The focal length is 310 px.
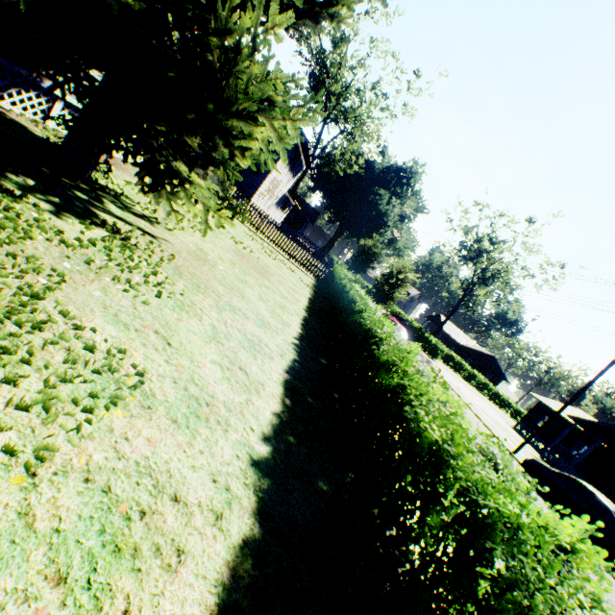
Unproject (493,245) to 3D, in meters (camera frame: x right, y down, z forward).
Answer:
(24.92, -8.31, 41.22)

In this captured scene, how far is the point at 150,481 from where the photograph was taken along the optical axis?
2.48 metres

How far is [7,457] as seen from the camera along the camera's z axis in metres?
1.99

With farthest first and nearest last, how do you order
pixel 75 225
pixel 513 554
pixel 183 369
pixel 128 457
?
1. pixel 75 225
2. pixel 183 369
3. pixel 128 457
4. pixel 513 554

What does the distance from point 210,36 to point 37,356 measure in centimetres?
525

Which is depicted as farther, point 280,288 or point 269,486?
point 280,288

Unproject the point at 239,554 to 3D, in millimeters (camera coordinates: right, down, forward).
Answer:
(-546, 1994, 2479)

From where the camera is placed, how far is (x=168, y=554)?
2.15 metres

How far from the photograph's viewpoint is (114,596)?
5.89ft

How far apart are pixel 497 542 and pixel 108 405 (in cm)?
320

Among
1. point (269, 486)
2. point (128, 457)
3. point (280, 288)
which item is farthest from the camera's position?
point (280, 288)

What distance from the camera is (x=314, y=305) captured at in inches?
565

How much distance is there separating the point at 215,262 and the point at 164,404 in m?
6.33

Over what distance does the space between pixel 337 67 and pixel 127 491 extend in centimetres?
5168

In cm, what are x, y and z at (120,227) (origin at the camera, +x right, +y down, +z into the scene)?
(-390, -167, 641)

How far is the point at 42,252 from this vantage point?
13.1 ft

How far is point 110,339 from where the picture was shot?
11.5ft

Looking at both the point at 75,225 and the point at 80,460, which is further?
the point at 75,225

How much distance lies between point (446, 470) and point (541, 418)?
145ft

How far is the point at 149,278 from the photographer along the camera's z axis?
5.34m

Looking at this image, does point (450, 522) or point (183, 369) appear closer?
point (450, 522)

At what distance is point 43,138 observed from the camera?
7.79 meters

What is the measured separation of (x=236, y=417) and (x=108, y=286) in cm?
259
